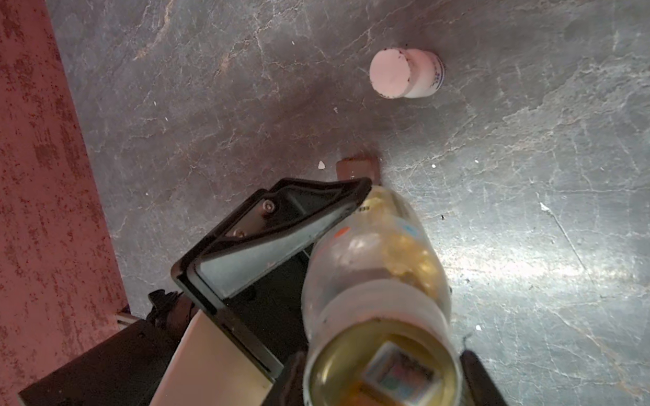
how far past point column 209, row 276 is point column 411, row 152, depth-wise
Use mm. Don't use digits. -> one hundred fifty-one millimetres
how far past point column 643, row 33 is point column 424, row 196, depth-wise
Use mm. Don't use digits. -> one hundred twenty-four millimetres
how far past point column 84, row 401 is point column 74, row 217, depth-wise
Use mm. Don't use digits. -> five hundred twenty-nine millimetres
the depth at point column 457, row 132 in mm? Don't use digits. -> two hundred eighty-five millimetres
